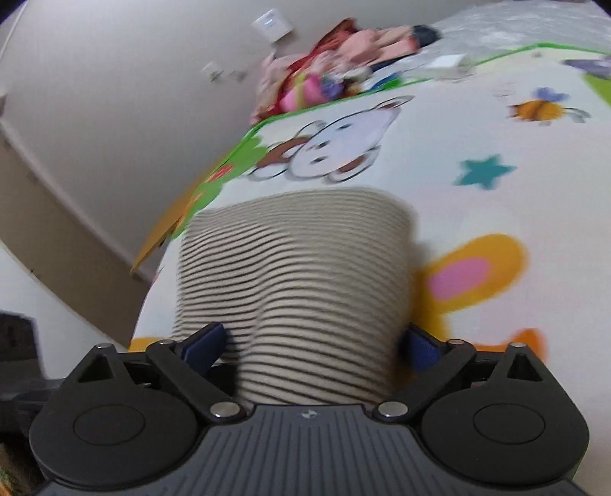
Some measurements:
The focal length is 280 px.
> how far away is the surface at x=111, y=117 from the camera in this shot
Close to 1.211 meters.
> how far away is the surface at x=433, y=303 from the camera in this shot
Close to 0.135 meters.
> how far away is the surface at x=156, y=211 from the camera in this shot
Close to 1.627 meters.
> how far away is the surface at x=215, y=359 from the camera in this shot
Close to 0.115 meters.
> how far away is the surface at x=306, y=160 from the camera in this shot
Close to 0.398 meters.
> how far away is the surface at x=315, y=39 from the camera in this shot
Close to 1.020 meters.
